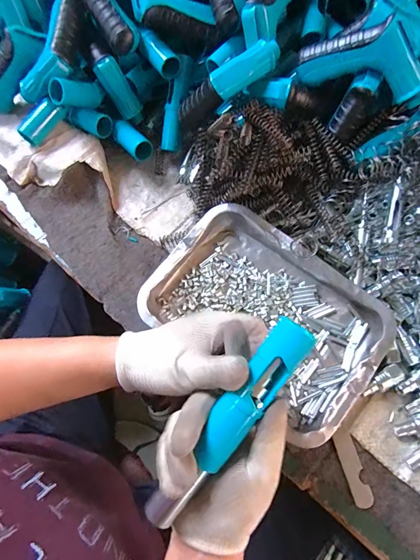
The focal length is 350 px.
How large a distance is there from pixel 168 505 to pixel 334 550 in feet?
1.408

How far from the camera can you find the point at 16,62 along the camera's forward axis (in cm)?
44.4

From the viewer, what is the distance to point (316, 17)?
0.419m

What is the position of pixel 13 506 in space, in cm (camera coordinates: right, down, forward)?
(-14.5, 16.6, 25.4)

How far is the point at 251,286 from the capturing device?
42.5cm

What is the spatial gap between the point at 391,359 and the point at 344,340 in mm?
53

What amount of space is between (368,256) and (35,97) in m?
0.475

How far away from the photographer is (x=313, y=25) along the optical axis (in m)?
0.419

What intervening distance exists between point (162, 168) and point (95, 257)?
0.529ft

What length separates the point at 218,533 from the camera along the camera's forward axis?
0.244 meters

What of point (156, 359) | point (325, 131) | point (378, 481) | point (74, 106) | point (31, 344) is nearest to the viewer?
point (156, 359)

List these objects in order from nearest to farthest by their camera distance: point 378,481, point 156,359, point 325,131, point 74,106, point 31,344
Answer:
point 156,359 → point 31,344 → point 378,481 → point 325,131 → point 74,106

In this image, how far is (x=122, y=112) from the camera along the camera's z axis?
1.540ft

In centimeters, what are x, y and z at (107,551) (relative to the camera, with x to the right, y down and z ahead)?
(-8.0, 21.2, 27.0)

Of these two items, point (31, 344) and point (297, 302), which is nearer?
point (31, 344)

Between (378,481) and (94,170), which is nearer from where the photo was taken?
(378,481)

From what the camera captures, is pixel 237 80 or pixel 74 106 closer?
pixel 237 80

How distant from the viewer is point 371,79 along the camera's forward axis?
367 millimetres

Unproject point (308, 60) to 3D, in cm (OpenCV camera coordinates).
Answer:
(11.0, -24.4, 38.4)

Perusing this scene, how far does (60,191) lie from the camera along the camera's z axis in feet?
1.536

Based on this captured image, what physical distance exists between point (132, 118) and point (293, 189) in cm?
24.3

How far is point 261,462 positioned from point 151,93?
47.7cm

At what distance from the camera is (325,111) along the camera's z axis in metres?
0.441
